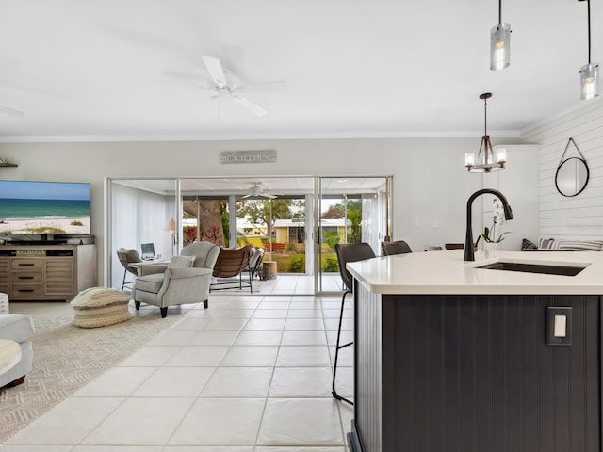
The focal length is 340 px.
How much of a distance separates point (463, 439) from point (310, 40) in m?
2.73

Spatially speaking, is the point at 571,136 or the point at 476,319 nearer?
the point at 476,319

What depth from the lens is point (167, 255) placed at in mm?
9414

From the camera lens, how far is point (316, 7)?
2.30 meters

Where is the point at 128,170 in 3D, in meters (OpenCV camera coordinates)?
(-2.74, -0.87, 5.41)

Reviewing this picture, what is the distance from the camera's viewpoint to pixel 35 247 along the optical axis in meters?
4.94

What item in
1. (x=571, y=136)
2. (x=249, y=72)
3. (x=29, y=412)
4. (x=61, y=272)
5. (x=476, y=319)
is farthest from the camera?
(x=61, y=272)

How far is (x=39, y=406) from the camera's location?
2074 mm

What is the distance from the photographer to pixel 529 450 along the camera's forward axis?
1.08m

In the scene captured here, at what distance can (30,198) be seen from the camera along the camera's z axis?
5117 mm

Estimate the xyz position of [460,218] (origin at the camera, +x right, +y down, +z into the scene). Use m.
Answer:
(2.43, -0.11, 5.23)

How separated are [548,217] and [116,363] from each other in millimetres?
5305

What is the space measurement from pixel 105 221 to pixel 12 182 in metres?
1.36

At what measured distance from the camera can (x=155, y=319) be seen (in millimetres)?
4070

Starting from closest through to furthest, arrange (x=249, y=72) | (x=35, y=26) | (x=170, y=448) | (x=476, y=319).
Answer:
(x=476, y=319)
(x=170, y=448)
(x=35, y=26)
(x=249, y=72)

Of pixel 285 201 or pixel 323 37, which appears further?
pixel 285 201

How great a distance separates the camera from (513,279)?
1.15m

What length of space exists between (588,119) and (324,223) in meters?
4.98

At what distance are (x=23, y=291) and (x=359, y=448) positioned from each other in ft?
18.0

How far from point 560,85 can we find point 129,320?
5383 mm

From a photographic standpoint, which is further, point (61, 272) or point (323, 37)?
point (61, 272)

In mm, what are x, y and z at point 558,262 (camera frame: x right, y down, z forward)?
(1340, 189, 1779)

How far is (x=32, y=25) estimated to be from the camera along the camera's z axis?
2500mm
